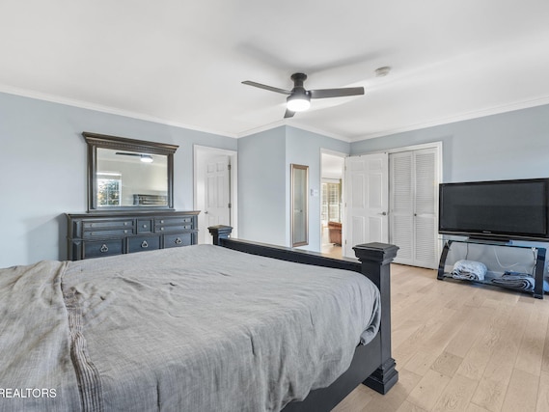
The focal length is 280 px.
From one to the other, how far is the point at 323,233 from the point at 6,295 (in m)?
7.24

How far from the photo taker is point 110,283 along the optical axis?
1.49 m

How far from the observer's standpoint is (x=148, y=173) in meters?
4.18

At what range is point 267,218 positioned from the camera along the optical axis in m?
4.76

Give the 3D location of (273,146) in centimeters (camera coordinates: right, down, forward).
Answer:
(-1, -101, 466)

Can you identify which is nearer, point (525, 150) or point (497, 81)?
point (497, 81)

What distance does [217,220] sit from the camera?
5.54 meters

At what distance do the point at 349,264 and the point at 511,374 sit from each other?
1336 millimetres

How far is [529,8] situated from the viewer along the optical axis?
1881mm

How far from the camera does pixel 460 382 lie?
175 centimetres

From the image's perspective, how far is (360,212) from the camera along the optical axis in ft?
17.6

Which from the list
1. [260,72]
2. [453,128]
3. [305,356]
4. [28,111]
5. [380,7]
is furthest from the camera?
[453,128]

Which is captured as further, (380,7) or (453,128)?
(453,128)

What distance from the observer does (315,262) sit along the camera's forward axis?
192cm

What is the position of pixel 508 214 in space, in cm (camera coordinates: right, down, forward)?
(304, 11, 355)

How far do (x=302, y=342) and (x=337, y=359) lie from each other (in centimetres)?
26

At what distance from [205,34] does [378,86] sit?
1978 mm

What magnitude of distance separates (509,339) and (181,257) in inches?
109

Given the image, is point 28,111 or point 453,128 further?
point 453,128

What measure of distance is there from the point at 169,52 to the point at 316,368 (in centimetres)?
266

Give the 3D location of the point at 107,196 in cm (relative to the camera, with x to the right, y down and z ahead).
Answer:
(-231, -13, 386)

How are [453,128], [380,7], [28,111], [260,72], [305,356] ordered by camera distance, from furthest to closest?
[453,128] > [28,111] > [260,72] > [380,7] > [305,356]

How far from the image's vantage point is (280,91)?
2.63 m
